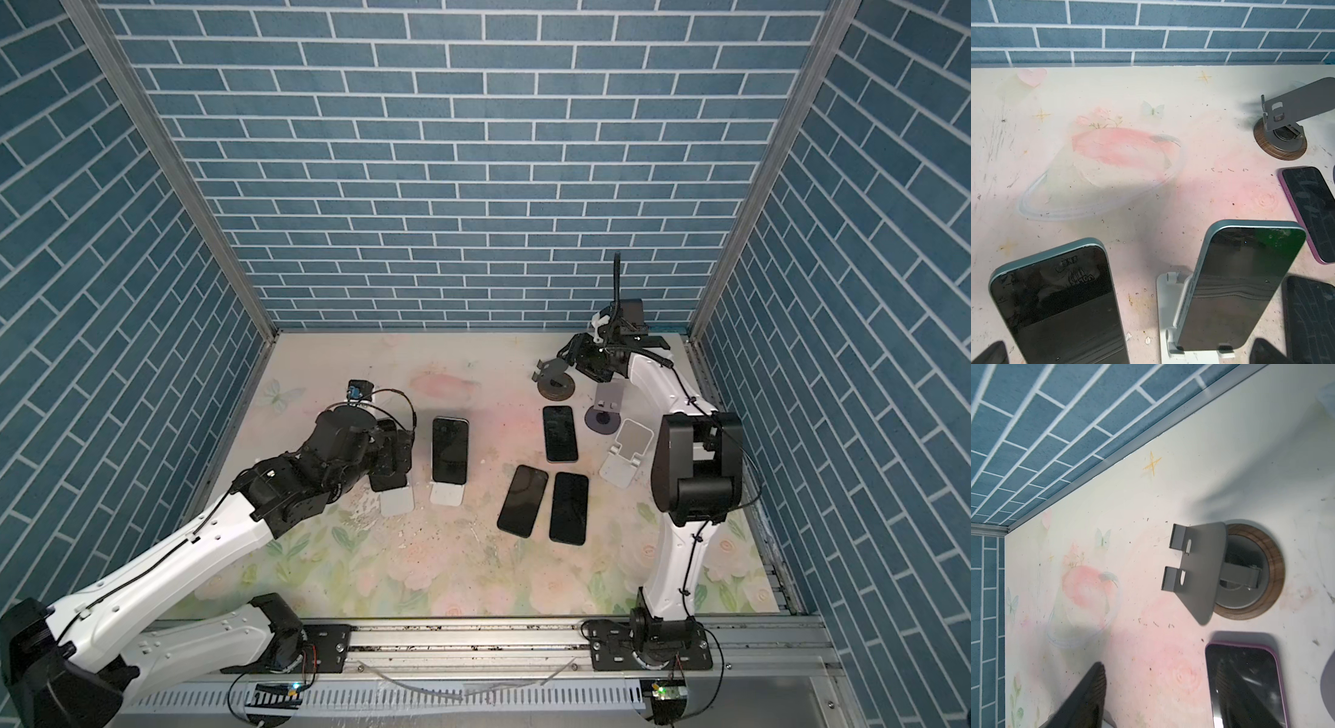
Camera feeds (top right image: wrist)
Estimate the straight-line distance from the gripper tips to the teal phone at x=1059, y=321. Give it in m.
The teal phone at x=1059, y=321 is 0.087m away.
